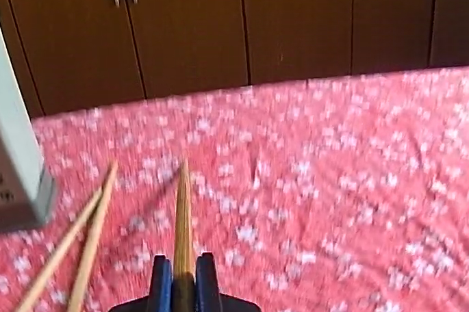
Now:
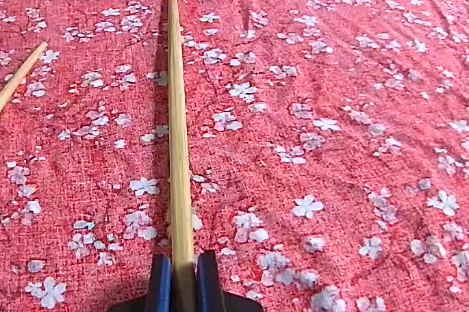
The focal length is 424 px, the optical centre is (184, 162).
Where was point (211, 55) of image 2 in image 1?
[225, 204]
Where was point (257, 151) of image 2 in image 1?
[253, 280]
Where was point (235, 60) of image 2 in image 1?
[242, 208]
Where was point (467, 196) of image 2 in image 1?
[409, 304]
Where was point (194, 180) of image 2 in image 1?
hidden
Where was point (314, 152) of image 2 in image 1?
[294, 280]
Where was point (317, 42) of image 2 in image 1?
[307, 187]
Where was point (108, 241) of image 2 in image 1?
out of view
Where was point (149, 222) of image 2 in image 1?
out of view
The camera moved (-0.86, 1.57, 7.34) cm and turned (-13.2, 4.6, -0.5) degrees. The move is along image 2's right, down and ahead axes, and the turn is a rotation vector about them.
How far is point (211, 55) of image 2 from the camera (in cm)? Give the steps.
Same point in image 1: (225, 204)
Lens distortion: small
With the camera's turn undone = (225, 204) rotated by (13.2, -4.6, 0.5) degrees = (191, 106)
Parallax in y = 106 - 55 = 51 px
Pixels from centre = 106 - 162 = -56 px
Depth = (focal length × move down - pixels from centre × move ahead) / parallax = (424 × 1.57 - (-56) × 7.34) / 51 = (665.68 - (-411.04)) / 51 = 1076.72 / 51 = 21.1 cm
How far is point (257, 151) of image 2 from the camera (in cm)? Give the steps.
Same point in image 1: (253, 280)
Lens distortion: too large to triangulate
Depth by eye ≈ 16.0 cm
